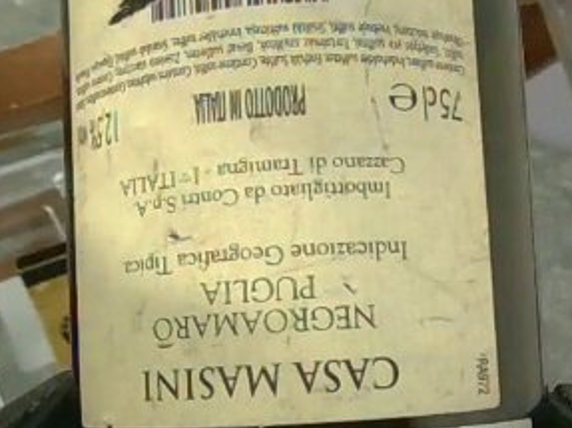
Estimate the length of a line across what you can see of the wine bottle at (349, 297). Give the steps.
Real size ≈ 6.3 cm
Endpoints: (73, 302), (534, 294)
Size in pixels = sqrt((534 - 73)^2 + (302 - 294)^2) = 461 px
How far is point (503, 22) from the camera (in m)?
0.123
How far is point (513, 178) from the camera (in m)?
0.119
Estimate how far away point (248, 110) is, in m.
0.105
